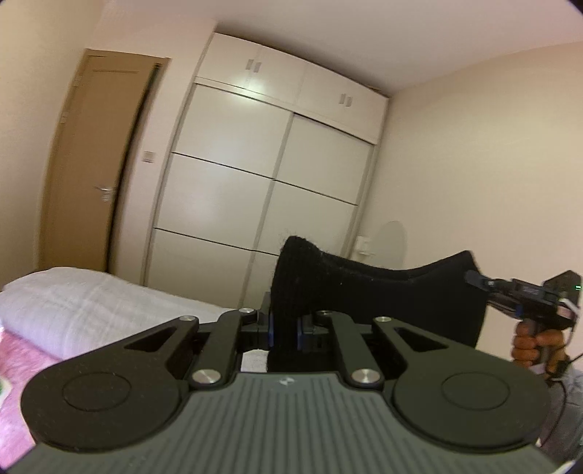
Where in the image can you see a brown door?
(91, 164)

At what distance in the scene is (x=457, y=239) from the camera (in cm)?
129.2

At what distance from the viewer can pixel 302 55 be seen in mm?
2147

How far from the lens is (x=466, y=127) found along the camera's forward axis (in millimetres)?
1355

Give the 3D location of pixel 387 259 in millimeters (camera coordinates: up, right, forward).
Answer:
(-173, 689, 1764)

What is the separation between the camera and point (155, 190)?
1839mm

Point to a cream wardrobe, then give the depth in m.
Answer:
(262,175), 2.146 m

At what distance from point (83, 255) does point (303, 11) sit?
8.086 ft

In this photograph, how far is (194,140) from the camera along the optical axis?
6.211 ft

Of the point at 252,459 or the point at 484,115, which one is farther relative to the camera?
the point at 484,115

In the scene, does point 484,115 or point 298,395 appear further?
point 484,115

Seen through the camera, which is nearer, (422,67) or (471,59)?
(471,59)

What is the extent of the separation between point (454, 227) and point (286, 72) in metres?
1.817

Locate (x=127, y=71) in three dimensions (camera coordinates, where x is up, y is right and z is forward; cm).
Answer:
(124.0, -121.7, 153.6)

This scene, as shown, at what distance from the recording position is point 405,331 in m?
0.082

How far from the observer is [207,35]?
175.7cm

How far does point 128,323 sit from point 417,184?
1.840 metres

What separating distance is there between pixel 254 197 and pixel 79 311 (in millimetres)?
1592

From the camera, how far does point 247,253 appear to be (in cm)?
220.2
